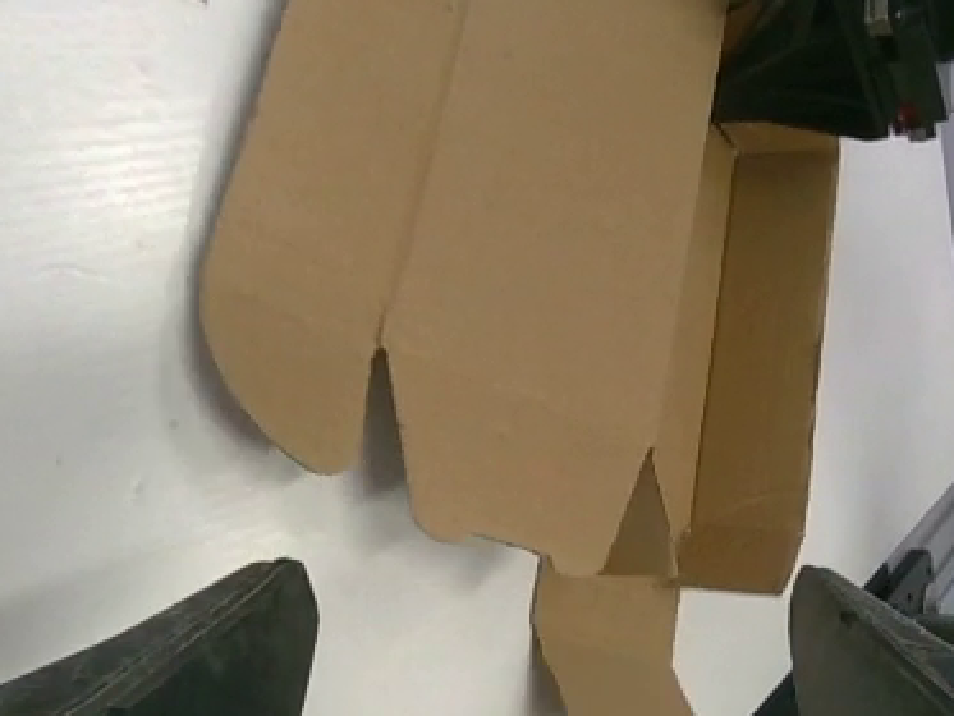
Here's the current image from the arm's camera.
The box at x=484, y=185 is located 158 mm from the end effector's fingertips.
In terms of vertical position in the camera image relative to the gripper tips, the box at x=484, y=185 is further up.
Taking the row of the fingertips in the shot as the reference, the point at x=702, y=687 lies below it.
